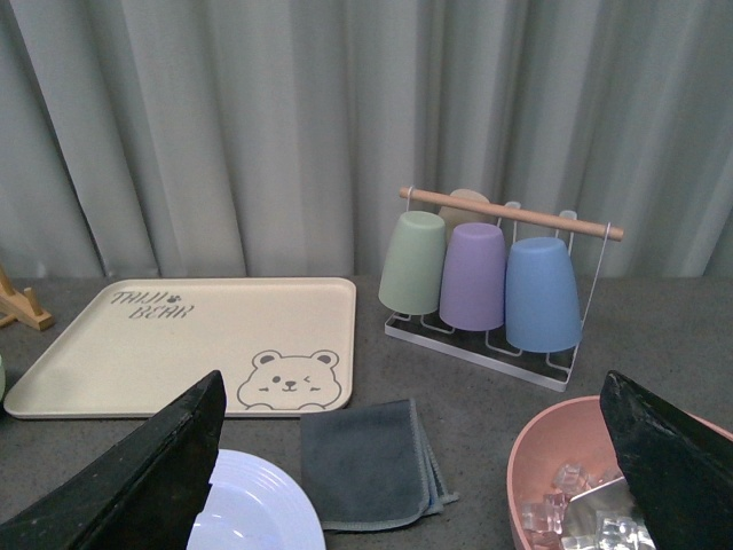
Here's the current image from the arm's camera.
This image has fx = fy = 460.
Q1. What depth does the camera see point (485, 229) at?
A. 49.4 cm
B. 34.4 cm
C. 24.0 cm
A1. A

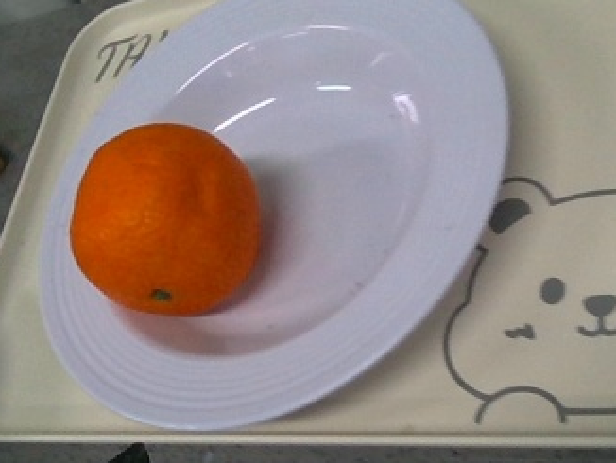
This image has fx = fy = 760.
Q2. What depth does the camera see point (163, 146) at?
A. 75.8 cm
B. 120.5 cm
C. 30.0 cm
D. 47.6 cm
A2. C

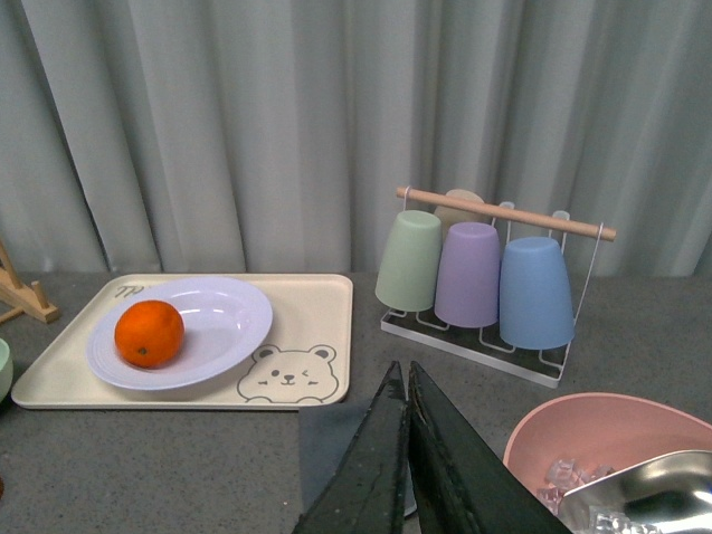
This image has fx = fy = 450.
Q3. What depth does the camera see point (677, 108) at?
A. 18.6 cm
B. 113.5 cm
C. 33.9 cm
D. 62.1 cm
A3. D

